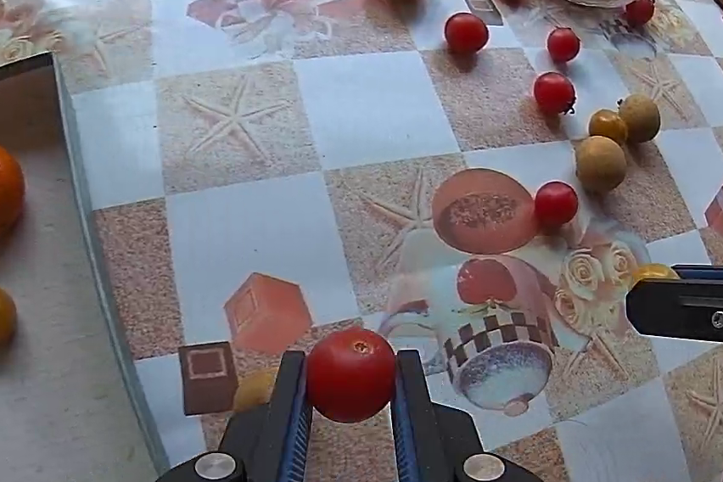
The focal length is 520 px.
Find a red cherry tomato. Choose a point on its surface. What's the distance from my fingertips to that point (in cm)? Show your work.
Where the fingertips would meet: pixel (351, 368), depth ~ 13.1 cm
Red cherry tomato: pixel (349, 370), depth ~ 10.5 cm
Forward = object depth - fingertip depth = 10.5 - 13.1 = -2.6 cm
Right of the fingertips ~ 0.0 cm
Down from the fingertips ~ -0.7 cm
Total distance = sqrt(forward**2 + right**2 + down**2) = sqrt((-2.6)**2 + 0.0**2 + (-0.7)**2) = 2.7 cm
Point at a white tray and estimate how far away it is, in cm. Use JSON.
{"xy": [14, 423], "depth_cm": 15.1}
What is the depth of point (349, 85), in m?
0.240
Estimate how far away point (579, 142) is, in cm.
25.3
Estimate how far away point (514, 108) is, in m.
0.253
